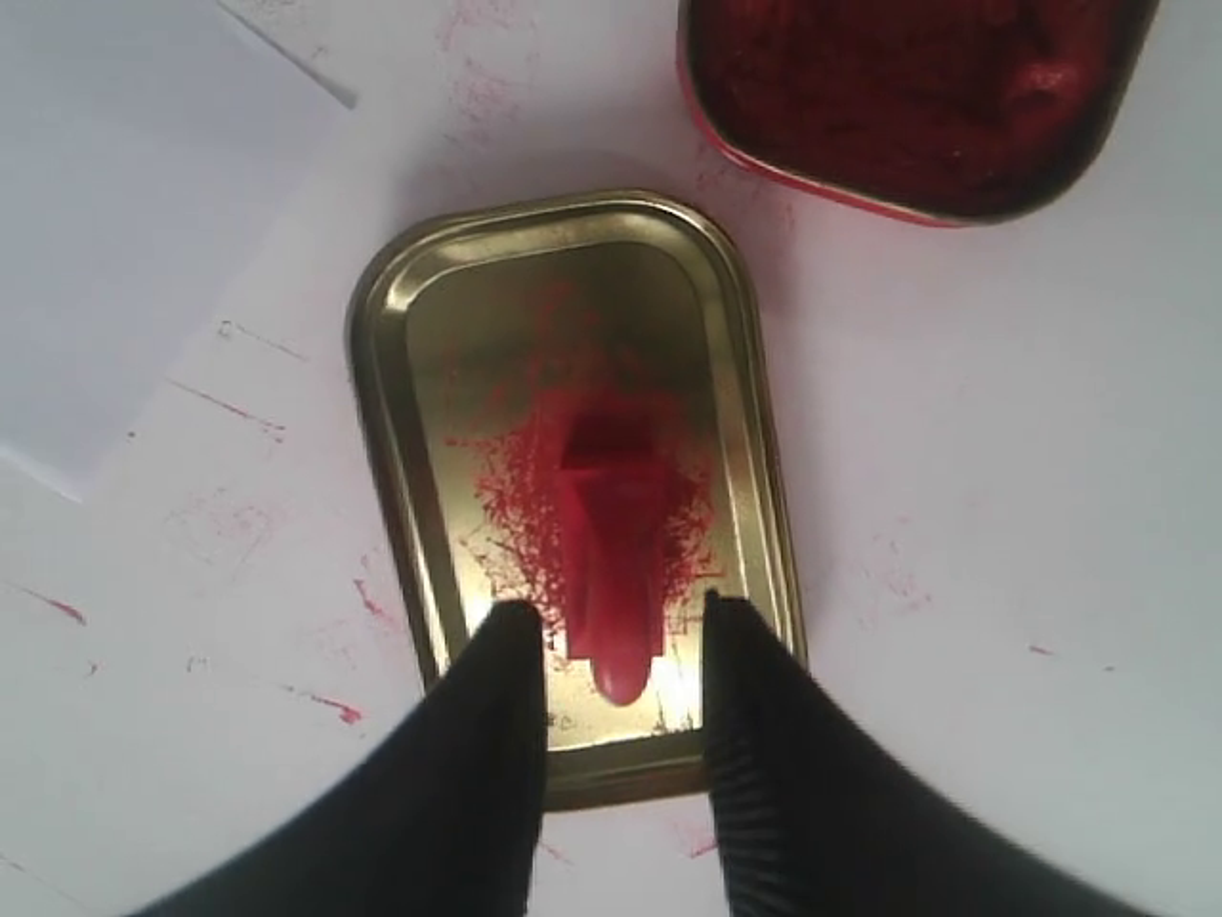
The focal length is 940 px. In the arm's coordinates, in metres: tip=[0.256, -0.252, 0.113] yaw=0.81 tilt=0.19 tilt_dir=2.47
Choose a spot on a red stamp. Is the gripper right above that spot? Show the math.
Red stamp: pixel (615, 553)
Going straight down, the gripper lands at: (621, 521)
Offset right in the image ~ -0.001 m
Offset up in the image ~ -0.005 m
Image right, in the arm's axes = (cos(yaw), sin(yaw)) = (cos(0.81), sin(0.81)) = (0.689, 0.724)
Image up, in the arm's axes = (-sin(yaw), cos(yaw)) = (-0.724, 0.689)
Move = offset right * image right + offset up * image up = -0.001 * (0.689, 0.724) + (-0.005) * (-0.724, 0.689) = (0.003, -0.004) m
Goal = tip + move = (0.256, -0.252) + (0.003, -0.004) = (0.259, -0.256) m
Distance to move = sqrt(0.003**2 + (-0.004)**2) = 0.005 m
Lined up (within 0.02 m)? 0.005 < 0.02, so yes
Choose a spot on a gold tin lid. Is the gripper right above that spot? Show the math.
Gold tin lid: pixel (382, 383)
Going straight down, the gripper lands at: (621, 521)
Offset right in the image ~ -0.051 m
Offset up in the image ~ 0.023 m
Image right, in the arm's axes = (cos(yaw), sin(yaw)) = (cos(0.81), sin(0.81)) = (0.689, 0.724)
Image up, in the arm's axes = (-sin(yaw), cos(yaw)) = (-0.724, 0.689)
Move = offset right * image right + offset up * image up = -0.051 * (0.689, 0.724) + 0.023 * (-0.724, 0.689) = (-0.052, -0.021) m
Goal = tip + move = (0.256, -0.252) + (-0.052, -0.021) = (0.204, -0.273) m
Distance to move = sqrt((-0.052)**2 + (-0.021)**2) = 0.056 m
Lined up (within 0.02 m)? 0.056 >= 0.02, so no
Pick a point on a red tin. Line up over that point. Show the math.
Red tin: pixel (898, 94)
Going straight down, the gripper lands at: (621, 521)
Offset right in the image ~ 0.054 m
Offset up in the image ~ 0.081 m
Image right, in the arm's axes = (cos(yaw), sin(yaw)) = (cos(0.81), sin(0.81)) = (0.689, 0.724)
Image up, in the arm's axes = (-sin(yaw), cos(yaw)) = (-0.724, 0.689)
Move = offset right * image right + offset up * image up = 0.054 * (0.689, 0.724) + 0.081 * (-0.724, 0.689) = (-0.021, 0.095) m
Goal = tip + move = (0.256, -0.252) + (-0.021, 0.095) = (0.235, -0.157) m
Distance to move = sqrt((-0.021)**2 + 0.095**2) = 0.097 m
Already lined up (within 0.02 m)? 0.097 >= 0.02, so no
